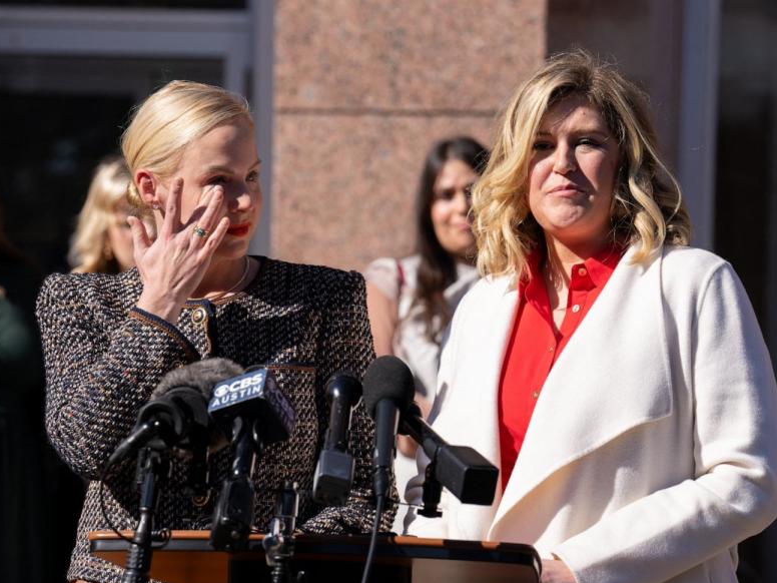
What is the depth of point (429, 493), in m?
4.606
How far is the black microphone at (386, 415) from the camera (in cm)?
446.6
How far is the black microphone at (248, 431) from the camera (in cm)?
437.0
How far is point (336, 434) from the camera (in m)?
4.337
